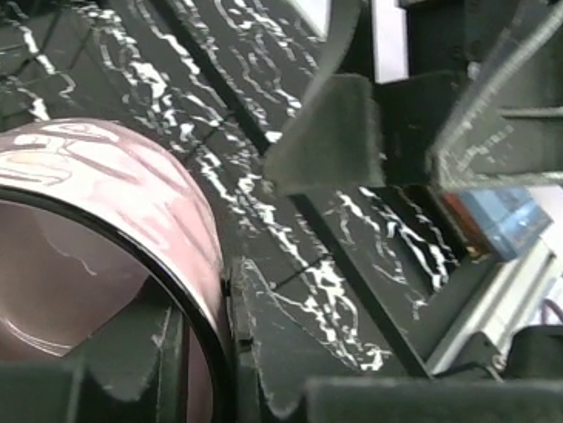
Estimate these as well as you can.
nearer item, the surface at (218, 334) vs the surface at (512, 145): The surface at (218, 334)
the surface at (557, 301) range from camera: 772 mm
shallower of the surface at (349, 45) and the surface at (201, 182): The surface at (349, 45)
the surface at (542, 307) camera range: 746 mm
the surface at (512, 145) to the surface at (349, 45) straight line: 103 mm
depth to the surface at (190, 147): 559 mm
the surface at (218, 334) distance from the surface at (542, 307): 723 mm
